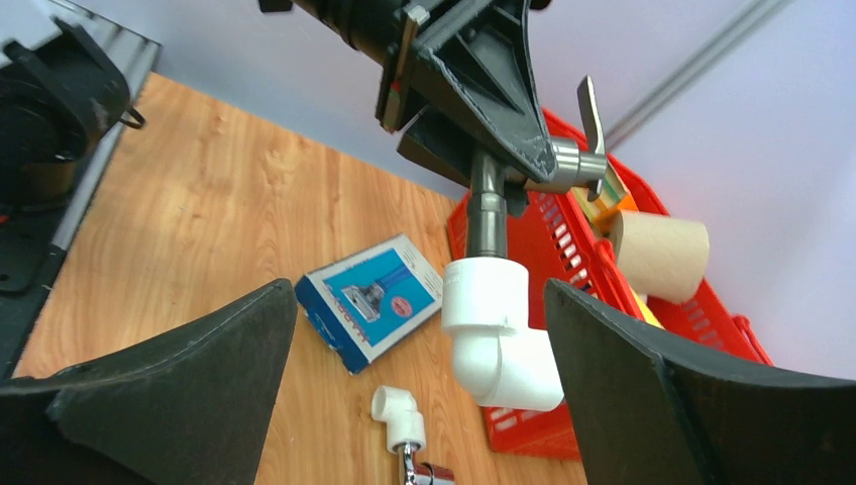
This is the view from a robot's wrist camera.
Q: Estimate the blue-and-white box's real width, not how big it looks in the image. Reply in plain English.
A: The breadth of the blue-and-white box is about 11.2 cm.
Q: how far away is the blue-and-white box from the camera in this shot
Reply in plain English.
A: In this image, the depth of the blue-and-white box is roughly 49.5 cm.
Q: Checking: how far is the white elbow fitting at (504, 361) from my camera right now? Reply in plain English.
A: The distance from the camera to the white elbow fitting at (504, 361) is 16.7 cm.
